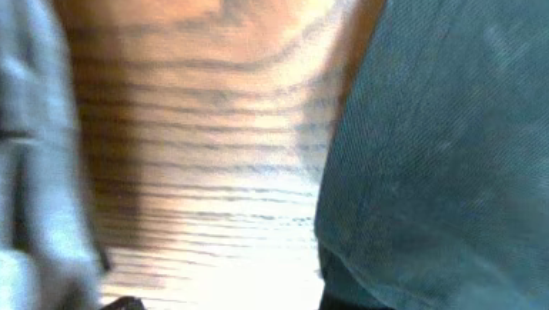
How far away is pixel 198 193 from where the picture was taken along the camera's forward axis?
17.9cm

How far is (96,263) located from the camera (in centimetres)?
14.6

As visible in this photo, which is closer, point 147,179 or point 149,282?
point 147,179

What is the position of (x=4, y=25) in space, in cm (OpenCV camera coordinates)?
(-6.3, -3.1, 12.1)

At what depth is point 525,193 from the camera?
149 mm

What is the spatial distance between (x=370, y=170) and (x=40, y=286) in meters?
0.103

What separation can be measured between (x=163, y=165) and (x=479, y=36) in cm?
11.8

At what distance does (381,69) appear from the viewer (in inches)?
5.71

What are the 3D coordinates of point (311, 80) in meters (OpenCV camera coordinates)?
(0.012, -0.024, 0.152)

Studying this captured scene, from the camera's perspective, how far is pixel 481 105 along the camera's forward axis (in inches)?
5.61

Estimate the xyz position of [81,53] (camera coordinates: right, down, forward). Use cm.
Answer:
(-6.2, -3.3, 16.4)

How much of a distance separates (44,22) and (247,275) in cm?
11.4

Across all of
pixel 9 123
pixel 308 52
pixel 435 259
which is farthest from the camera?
pixel 435 259

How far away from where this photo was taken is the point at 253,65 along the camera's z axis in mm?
153

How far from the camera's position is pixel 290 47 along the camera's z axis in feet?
0.488

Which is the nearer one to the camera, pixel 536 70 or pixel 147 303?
pixel 536 70

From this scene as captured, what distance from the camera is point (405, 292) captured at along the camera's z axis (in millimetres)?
177

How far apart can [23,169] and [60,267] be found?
0.095ft

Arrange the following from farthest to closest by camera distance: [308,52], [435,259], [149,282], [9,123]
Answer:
1. [149,282]
2. [435,259]
3. [308,52]
4. [9,123]

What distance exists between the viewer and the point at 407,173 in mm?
158

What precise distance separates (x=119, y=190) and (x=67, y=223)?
0.052 meters

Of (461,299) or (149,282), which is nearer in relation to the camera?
(461,299)

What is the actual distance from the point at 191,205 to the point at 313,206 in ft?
0.151
